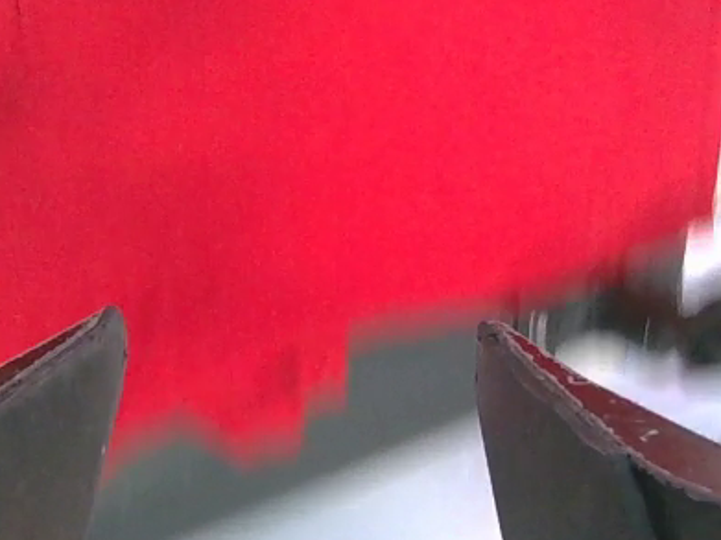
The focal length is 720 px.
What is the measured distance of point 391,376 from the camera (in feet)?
1.591

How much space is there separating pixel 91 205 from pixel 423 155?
7.80 inches

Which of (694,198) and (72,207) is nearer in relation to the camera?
(72,207)

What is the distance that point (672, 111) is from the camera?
565 millimetres

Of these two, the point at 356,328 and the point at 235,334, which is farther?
the point at 356,328

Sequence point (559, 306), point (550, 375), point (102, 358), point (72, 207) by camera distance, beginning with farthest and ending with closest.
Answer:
1. point (559, 306)
2. point (72, 207)
3. point (102, 358)
4. point (550, 375)

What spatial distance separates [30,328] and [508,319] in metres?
0.332

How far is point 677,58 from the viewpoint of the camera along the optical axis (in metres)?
0.546

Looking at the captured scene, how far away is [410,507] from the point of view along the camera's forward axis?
1.777ft

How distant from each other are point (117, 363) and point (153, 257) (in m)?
0.225

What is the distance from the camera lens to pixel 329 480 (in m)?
0.484

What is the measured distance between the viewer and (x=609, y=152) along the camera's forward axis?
0.537m

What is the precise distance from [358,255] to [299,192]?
0.199ft

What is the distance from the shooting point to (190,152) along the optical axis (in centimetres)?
35.3

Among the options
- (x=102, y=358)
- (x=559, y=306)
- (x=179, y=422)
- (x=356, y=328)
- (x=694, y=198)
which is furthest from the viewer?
(x=694, y=198)

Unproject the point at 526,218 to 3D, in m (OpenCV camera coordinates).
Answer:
(0.115, -0.036, 0.508)

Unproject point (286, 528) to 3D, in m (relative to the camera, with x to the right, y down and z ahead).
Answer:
(-0.049, 0.170, 0.478)

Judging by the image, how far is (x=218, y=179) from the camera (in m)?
0.367

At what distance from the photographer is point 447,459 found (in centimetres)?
54.8

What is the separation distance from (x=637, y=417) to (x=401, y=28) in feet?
1.111

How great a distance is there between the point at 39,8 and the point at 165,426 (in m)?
0.224

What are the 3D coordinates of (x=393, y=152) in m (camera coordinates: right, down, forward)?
(0.019, -0.069, 0.424)
